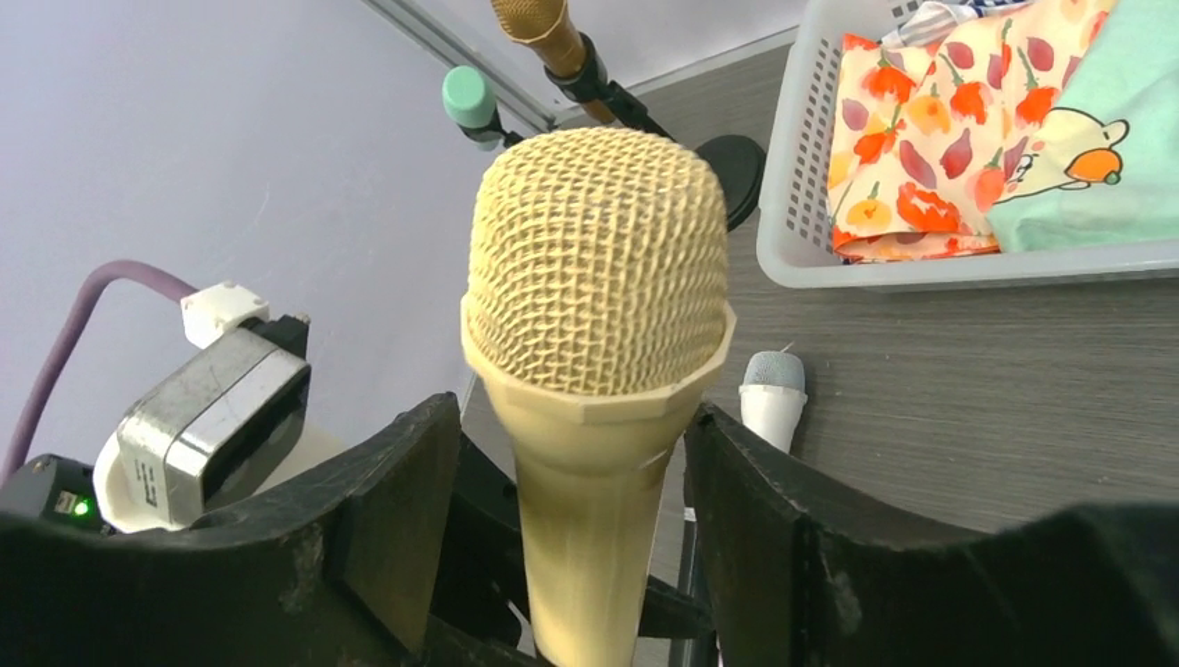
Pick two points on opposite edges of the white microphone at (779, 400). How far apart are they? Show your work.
Real span ≈ 4.6 cm
Edges: (740, 386), (802, 408)
Span in pixels = √((802 − 740)² + (408 − 386)²) = 66 px
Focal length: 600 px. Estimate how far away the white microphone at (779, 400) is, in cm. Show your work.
Distance from the camera = focal length × real span ÷ span in pixels = 600 × 4.6 ÷ 66 = 41.8 cm
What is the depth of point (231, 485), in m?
0.15
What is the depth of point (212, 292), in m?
0.17
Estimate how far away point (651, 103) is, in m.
0.73
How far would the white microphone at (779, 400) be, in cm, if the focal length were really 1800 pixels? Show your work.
Distance from the camera = focal length × real span ÷ span in pixels = 1800 × 4.6 ÷ 66 = 125.5 cm
